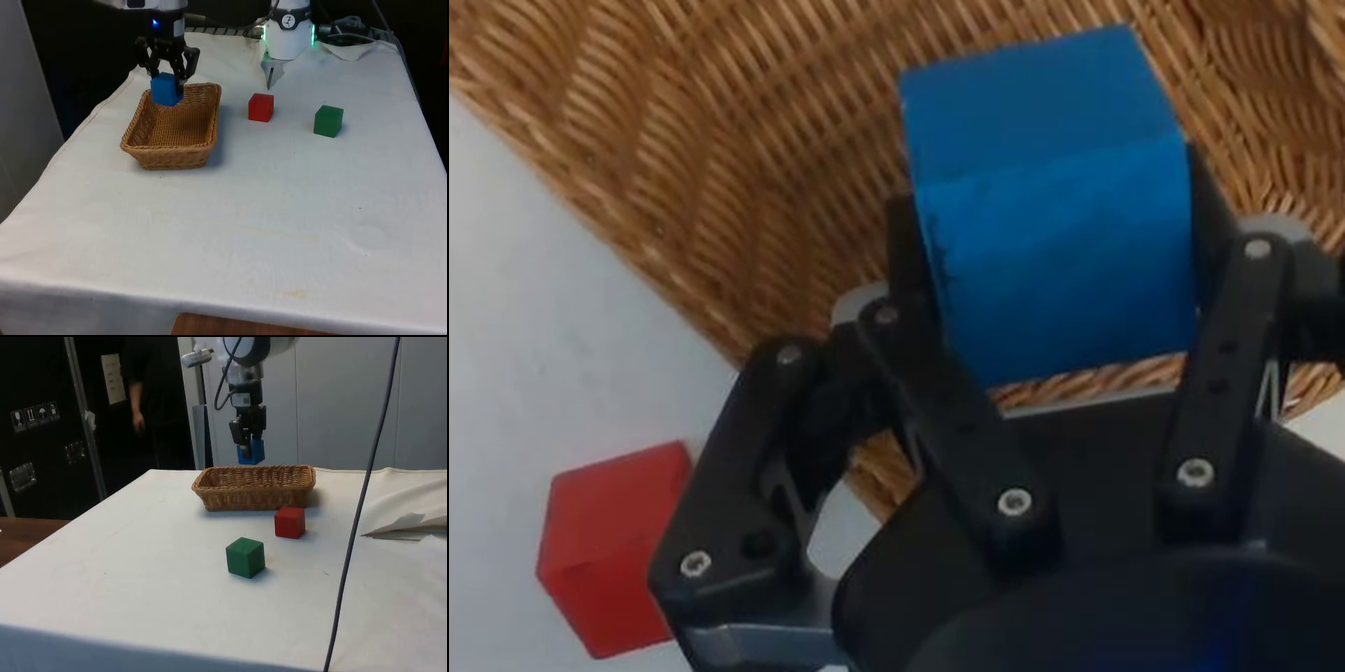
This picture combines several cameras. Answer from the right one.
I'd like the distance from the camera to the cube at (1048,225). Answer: 19.4 cm
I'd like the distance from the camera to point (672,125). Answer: 33.5 cm
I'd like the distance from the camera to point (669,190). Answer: 32.7 cm
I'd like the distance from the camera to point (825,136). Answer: 36.0 cm
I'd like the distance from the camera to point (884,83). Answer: 35.3 cm
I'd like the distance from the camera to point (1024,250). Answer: 19.6 cm
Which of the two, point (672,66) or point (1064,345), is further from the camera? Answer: point (672,66)
